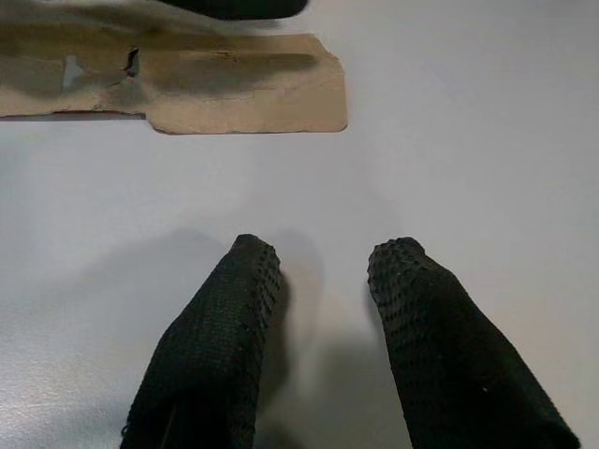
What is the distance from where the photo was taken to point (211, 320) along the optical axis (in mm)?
65

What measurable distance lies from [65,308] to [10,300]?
0.013 metres

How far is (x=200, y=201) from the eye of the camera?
0.127 metres

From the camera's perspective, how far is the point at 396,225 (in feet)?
0.457

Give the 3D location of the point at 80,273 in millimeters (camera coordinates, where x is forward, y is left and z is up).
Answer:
(105, 61, -15)

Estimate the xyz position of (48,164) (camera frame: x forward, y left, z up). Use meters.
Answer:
(0.122, 0.082, 0.018)

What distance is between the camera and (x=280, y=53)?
0.168 meters

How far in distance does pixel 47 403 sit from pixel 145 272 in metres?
0.038

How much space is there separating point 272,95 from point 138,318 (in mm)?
101

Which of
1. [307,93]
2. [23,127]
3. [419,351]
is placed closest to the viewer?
[419,351]

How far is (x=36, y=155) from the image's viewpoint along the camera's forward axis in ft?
0.405

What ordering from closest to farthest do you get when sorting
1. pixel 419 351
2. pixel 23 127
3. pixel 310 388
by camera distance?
pixel 419 351
pixel 310 388
pixel 23 127

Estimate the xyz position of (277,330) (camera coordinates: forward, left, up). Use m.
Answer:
(0.108, 0.006, -0.032)

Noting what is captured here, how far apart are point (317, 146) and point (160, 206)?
0.221 ft

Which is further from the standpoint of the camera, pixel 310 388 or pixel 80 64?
pixel 80 64

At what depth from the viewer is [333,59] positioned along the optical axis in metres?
0.176

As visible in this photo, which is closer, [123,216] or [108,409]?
[108,409]

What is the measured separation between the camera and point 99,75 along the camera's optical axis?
14.4cm

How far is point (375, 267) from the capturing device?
10.8 cm

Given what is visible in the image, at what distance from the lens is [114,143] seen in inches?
5.24

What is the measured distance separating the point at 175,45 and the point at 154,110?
0.119 ft
